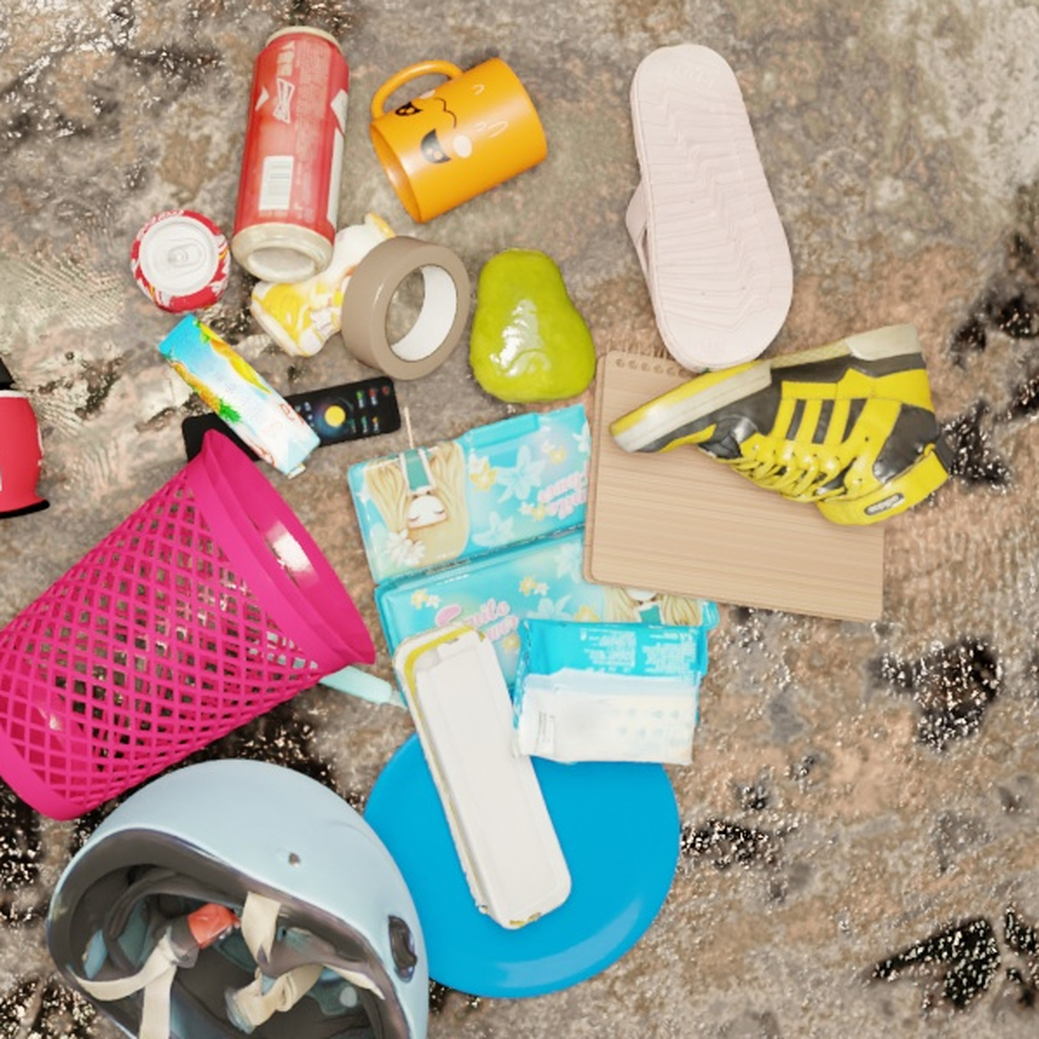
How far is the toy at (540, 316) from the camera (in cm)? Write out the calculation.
Opposite edges: (533, 249), (533, 403)
Actual size across the line of sight ≈ 10.6 cm
Size in the image = 403 - 249 = 154 px
Focal length ≈ 1590 px
Depth = focal length × actual size / size in the image = 1590 × 10.6 / 154 = 109.4 cm
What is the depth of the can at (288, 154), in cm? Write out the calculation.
Opposite edges: (311, 27), (277, 282)
Actual size across the line of sight ≈ 17.1 cm
Size in the image = √((311 - 277)² + (282 - 27)²) = 257 px
Depth = focal length × actual size / size in the image = 1590 × 17.1 / 257 = 105.8 cm
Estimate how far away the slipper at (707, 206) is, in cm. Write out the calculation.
Opposite edges: (651, 53), (746, 362)
Actual size across the line of sight ≈ 22.3 cm
Size in the image = √((746 - 651)² + (362 - 53)²) = 323 px
Depth = focal length × actual size / size in the image = 1590 × 22.3 / 323 = 109.8 cm
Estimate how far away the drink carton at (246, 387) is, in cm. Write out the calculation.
Opposite edges: (171, 330), (305, 460)
Actual size across the line of sight ≈ 12.7 cm
Size in the image = √((305 - 171)² + (460 - 330)²) = 187 px
Depth = focal length × actual size / size in the image = 1590 × 12.7 / 187 = 108.0 cm
